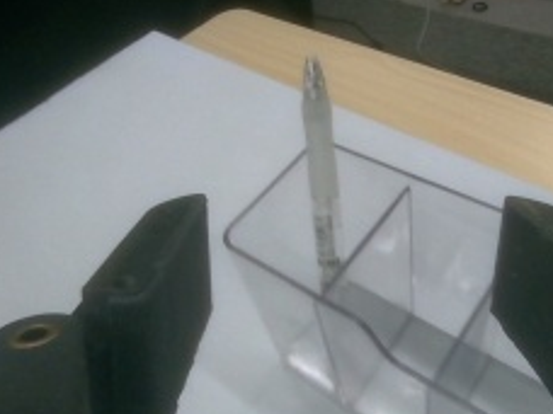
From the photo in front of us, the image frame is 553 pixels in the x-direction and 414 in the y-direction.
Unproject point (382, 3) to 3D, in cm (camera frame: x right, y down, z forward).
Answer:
(35.8, -68.9, 174.8)

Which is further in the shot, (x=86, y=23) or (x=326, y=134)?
(x=86, y=23)

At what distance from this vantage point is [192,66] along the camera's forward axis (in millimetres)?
459

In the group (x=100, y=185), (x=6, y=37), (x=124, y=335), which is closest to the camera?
(x=124, y=335)

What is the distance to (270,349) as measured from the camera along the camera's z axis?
271 mm

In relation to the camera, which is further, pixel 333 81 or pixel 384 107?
pixel 333 81

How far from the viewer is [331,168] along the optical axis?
0.207 m

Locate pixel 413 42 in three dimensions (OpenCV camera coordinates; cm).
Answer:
(42.0, -50.4, 158.0)

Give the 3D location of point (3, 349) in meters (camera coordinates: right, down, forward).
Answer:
(-0.032, 0.017, 0.063)

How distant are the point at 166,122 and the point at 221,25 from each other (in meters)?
0.174

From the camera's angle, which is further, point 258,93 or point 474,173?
point 258,93

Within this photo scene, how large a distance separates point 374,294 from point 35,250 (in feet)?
0.788

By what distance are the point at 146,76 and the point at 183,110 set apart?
0.069 m

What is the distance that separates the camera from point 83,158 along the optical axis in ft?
1.322

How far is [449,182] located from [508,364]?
0.391ft

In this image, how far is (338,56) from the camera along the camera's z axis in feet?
1.525

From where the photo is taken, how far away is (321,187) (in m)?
0.209

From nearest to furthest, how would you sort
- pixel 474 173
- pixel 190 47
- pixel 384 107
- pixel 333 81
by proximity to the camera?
pixel 474 173
pixel 384 107
pixel 333 81
pixel 190 47

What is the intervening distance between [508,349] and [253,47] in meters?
0.361

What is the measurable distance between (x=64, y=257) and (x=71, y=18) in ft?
2.833

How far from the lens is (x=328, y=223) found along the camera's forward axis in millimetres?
216

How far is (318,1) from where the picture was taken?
6.020 feet

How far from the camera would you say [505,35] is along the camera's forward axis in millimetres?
1513
